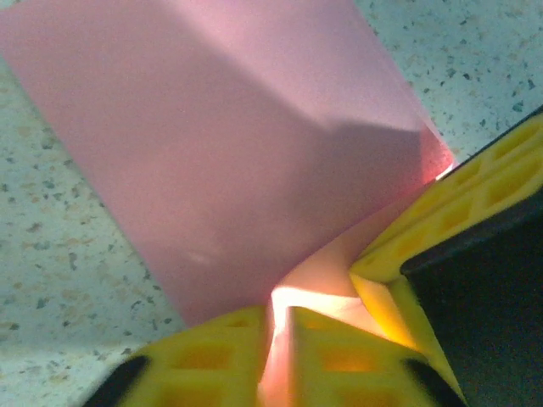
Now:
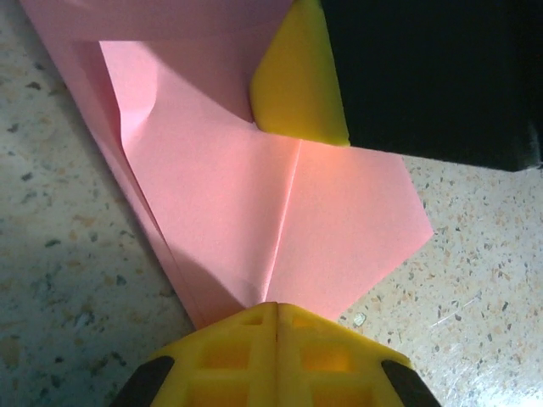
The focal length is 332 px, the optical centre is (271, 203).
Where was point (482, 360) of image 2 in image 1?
out of view
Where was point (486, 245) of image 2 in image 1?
out of view
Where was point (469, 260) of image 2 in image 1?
out of view
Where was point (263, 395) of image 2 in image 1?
on the gripper
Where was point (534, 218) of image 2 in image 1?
out of view
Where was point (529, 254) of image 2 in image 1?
out of view
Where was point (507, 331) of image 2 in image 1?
out of view
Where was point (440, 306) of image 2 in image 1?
out of view
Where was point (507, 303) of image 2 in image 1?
out of view
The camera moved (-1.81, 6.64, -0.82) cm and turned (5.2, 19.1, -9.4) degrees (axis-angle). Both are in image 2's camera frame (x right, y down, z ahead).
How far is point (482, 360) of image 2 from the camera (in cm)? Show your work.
Match in image 1: out of view, so can't triangulate
Depth by eye ~ 13.7 cm
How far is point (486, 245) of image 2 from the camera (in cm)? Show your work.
Match in image 1: out of view, so can't triangulate
Depth by eye ~ 14.8 cm
